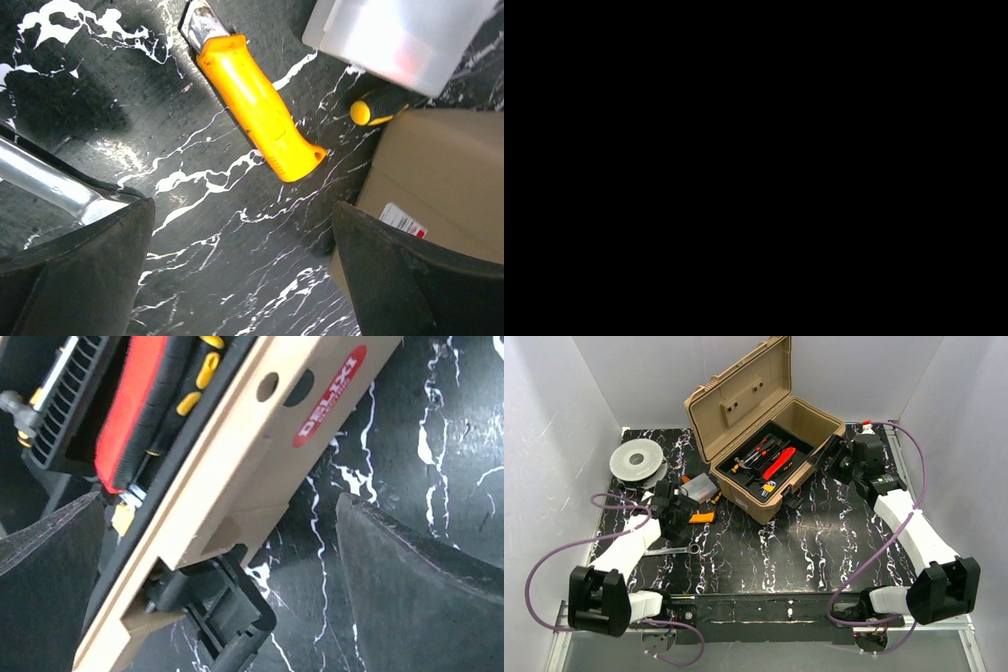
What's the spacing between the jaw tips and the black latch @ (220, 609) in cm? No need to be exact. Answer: 14
